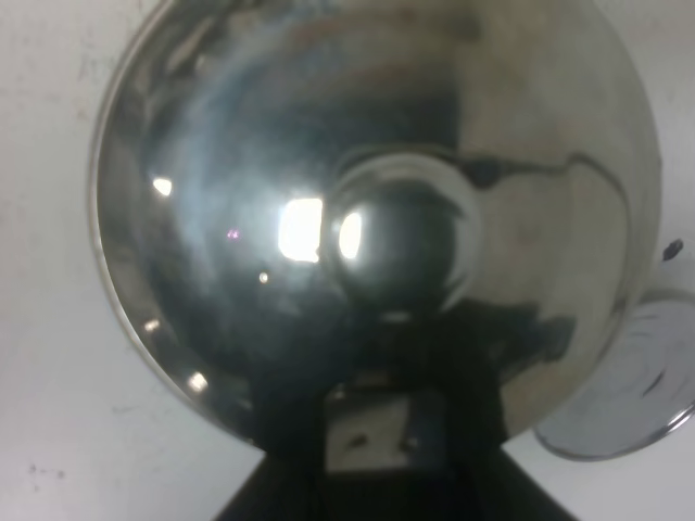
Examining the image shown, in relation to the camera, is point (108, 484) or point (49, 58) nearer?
point (49, 58)

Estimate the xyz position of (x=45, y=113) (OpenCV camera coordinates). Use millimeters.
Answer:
(-91, -44, 200)

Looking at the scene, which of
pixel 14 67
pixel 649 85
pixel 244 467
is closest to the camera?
pixel 14 67

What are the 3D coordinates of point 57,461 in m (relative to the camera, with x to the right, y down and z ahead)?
(-0.124, 0.085, 0.283)

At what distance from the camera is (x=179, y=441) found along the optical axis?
0.30 metres

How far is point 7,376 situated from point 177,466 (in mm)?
89

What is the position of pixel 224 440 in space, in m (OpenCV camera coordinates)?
(-0.058, 0.082, 0.305)

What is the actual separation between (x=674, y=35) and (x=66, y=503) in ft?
1.03

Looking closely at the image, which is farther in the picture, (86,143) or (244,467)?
(244,467)

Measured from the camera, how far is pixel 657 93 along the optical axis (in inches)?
9.94

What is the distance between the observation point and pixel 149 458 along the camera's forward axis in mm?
297

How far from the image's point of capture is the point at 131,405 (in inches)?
10.86

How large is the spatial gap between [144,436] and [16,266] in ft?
0.33

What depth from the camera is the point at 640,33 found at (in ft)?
0.78

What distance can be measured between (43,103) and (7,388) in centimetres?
11.7

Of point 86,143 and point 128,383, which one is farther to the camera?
point 128,383

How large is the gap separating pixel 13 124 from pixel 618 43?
0.647 ft

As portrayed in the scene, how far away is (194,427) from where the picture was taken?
0.964ft

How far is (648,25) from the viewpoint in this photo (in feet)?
0.78

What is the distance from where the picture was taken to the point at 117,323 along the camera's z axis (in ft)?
0.82

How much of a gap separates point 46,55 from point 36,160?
0.03m

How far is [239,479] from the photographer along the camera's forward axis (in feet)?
1.06

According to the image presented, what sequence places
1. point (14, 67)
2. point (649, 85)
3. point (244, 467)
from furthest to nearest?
point (244, 467)
point (649, 85)
point (14, 67)
